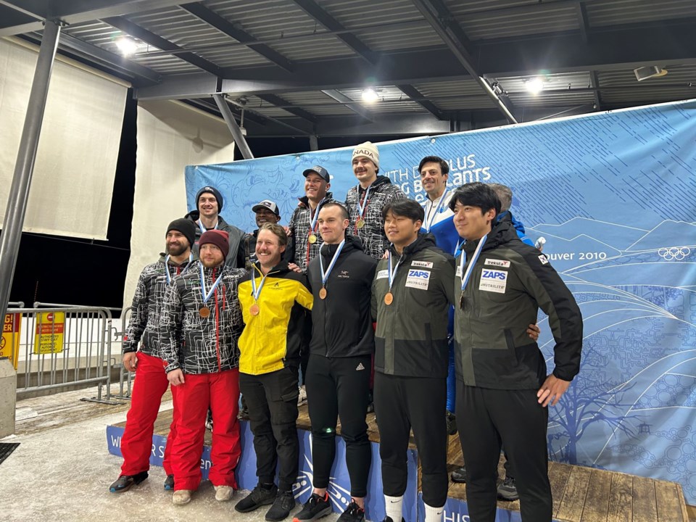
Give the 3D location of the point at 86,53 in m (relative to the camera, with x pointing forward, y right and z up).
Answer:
(5.82, -3.23, 2.56)

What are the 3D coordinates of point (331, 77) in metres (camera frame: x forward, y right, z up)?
(5.92, -0.20, 2.30)

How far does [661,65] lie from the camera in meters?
4.61

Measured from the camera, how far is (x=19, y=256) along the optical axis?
23.5 feet

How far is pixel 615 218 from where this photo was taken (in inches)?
125

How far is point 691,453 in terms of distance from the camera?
2871 mm

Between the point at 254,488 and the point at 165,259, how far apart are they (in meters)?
1.59

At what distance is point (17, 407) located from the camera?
5.30 metres

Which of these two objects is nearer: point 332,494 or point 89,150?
point 332,494

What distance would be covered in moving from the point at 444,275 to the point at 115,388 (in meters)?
5.71

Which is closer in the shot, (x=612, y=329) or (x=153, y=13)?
(x=612, y=329)

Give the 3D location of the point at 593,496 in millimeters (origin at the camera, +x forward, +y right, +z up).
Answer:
(2439, 1270, -1217)

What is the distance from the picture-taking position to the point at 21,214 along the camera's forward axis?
4.30 meters

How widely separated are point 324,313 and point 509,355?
3.37ft

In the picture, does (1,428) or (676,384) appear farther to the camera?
(1,428)

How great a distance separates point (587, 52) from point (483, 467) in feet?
14.8

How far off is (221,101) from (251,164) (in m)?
1.87

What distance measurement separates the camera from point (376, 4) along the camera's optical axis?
15.3 ft

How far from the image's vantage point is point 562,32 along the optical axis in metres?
4.86

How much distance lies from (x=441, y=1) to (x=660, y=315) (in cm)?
335

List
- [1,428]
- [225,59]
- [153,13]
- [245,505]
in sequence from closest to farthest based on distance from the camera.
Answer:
[245,505] → [1,428] → [153,13] → [225,59]

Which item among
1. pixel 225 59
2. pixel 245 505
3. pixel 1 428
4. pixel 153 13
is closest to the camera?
pixel 245 505

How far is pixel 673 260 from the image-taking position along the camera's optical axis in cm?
298
